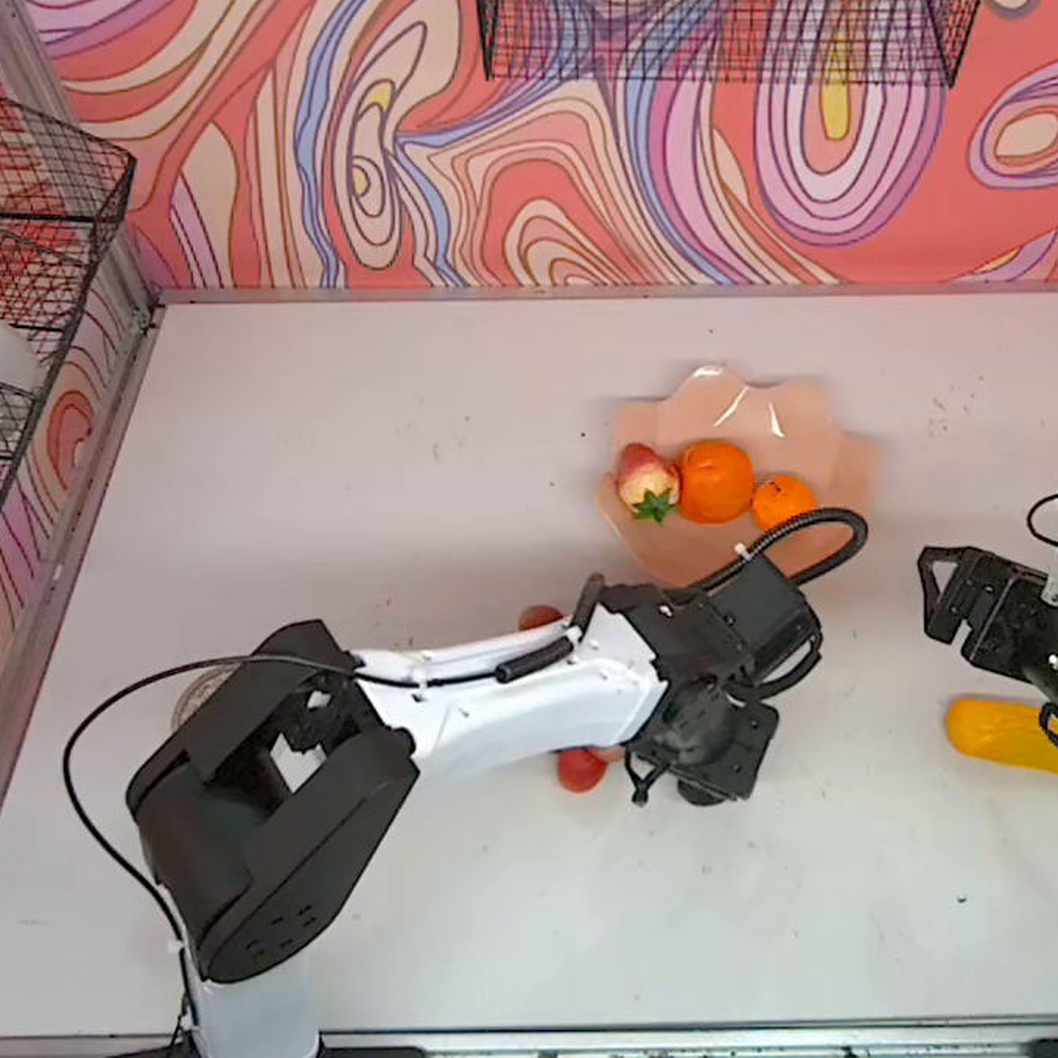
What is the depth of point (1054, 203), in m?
1.204
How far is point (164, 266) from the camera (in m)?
1.246
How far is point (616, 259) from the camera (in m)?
1.252
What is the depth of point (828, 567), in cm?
79.2
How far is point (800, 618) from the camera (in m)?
0.716
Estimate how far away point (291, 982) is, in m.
0.578
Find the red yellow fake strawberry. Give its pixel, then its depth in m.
(644, 481), 0.987 m
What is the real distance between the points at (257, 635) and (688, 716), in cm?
25.2
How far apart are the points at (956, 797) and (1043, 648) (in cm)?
25.7
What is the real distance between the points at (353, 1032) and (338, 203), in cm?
76.8
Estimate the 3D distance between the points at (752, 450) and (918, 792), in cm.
33.3
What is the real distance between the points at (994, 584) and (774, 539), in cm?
14.0
